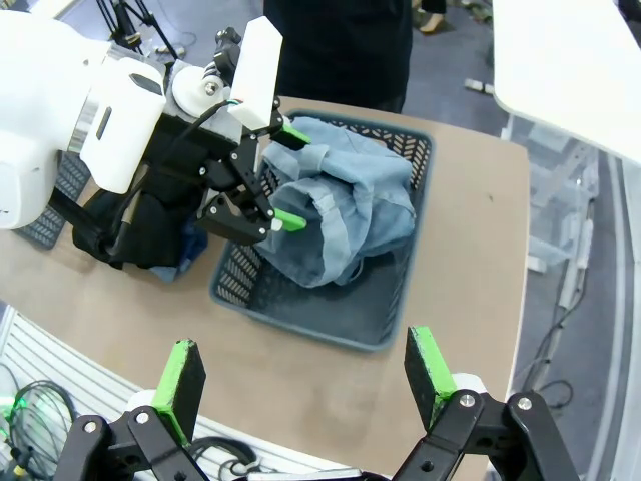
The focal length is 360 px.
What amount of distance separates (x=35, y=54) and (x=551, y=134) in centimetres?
201.4

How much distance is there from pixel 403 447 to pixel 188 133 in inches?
17.73

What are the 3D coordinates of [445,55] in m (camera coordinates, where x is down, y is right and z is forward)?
(-1.211, 0.778, 1.964)

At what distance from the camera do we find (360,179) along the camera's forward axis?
0.353 m

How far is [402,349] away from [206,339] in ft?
0.936

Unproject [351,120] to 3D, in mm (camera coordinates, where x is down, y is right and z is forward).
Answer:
(-183, 43, 497)

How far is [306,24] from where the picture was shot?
0.631 meters

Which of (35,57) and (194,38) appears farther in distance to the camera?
(194,38)

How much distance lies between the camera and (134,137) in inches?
7.51

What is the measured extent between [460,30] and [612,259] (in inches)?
69.79

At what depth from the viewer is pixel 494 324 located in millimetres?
488

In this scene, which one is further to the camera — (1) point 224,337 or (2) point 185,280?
(2) point 185,280

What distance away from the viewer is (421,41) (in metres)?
2.031

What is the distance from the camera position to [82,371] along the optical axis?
64.8 centimetres

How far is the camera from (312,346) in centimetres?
50.1

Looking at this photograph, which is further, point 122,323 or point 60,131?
point 122,323

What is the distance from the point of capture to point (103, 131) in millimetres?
188
